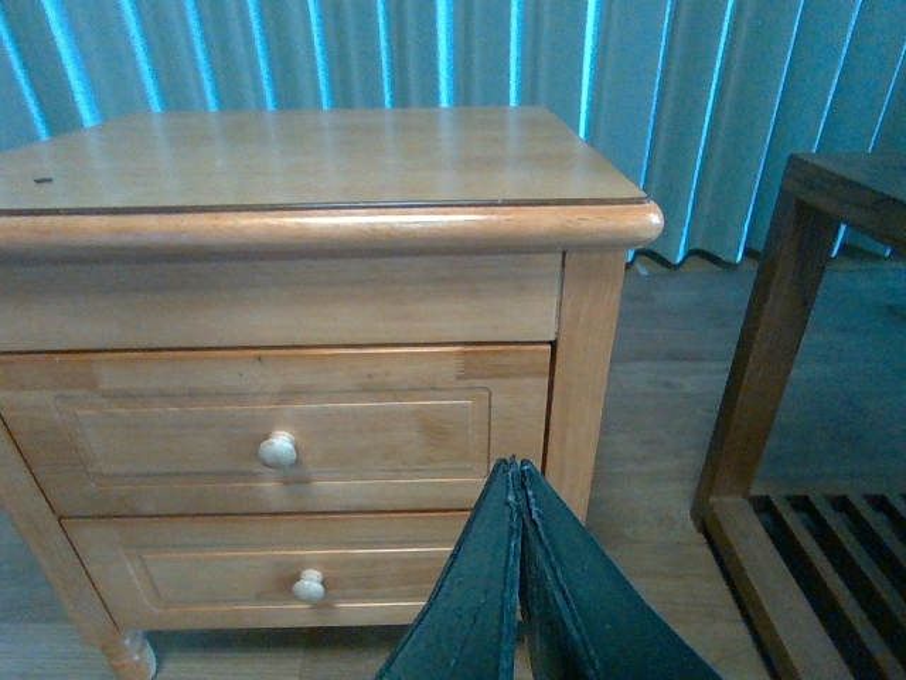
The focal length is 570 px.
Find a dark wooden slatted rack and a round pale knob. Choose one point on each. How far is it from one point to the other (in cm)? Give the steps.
Dark wooden slatted rack: pixel (756, 383), depth ≈ 61.9 cm
Round pale knob: pixel (279, 449), depth ≈ 37.8 cm
Difference in the image plane ≈ 45.3 cm
Depth difference = 61.9 - 37.8 = 24.1 cm
Total distance = √(difference in the image plane² + depth difference²) = √(45.3² + 24.1²) = 51.3 cm
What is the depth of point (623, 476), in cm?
80.2
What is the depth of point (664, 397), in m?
0.959
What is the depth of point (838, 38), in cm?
109.4
